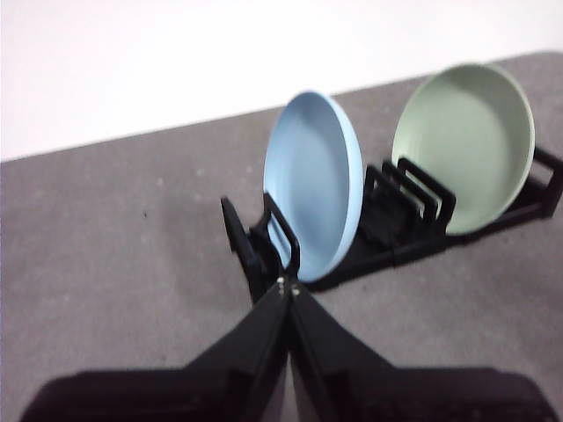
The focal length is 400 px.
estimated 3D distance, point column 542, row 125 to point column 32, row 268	32.0 inches.
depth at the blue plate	17.1 inches.
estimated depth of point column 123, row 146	28.8 inches.
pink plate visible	N.
